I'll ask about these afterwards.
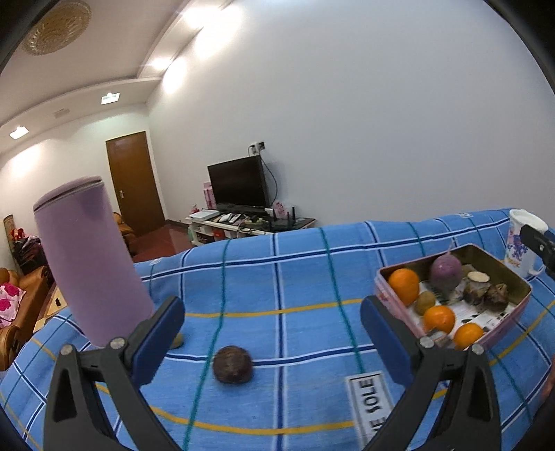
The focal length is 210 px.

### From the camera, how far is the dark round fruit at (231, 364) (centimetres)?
about 16.9 cm

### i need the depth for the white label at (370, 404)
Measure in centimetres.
about 12.0 cm

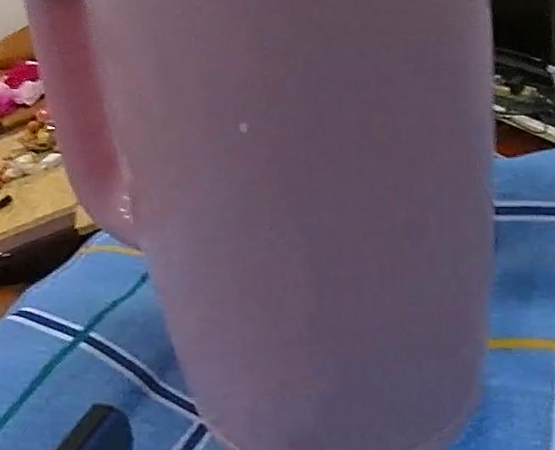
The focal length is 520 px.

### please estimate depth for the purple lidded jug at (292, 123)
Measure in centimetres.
about 12.0 cm

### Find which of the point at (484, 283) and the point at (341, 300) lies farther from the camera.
the point at (484, 283)

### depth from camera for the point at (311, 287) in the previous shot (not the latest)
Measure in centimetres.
about 28.0 cm

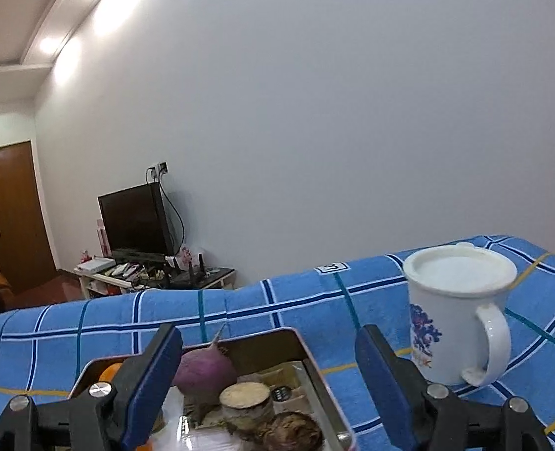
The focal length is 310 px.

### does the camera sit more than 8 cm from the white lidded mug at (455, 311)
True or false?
true

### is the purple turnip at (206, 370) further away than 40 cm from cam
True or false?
false

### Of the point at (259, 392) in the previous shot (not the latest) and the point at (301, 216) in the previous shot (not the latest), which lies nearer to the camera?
the point at (301, 216) in the previous shot (not the latest)

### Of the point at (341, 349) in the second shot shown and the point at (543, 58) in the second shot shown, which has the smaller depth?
the point at (341, 349) in the second shot shown

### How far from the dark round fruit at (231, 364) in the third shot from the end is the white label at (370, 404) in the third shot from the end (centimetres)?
about 13.1 cm

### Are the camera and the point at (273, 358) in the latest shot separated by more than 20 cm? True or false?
true

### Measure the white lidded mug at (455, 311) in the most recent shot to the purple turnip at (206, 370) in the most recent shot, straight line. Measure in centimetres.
about 19.0 cm

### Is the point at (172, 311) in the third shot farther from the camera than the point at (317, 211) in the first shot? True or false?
false

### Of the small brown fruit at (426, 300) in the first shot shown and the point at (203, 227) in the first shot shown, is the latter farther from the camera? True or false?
true

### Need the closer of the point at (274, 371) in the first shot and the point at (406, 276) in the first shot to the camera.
the point at (274, 371) in the first shot

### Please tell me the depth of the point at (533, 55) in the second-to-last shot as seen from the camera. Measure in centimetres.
about 146.3 cm

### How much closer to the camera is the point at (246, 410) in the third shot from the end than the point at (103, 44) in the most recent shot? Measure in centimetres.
177.8 cm

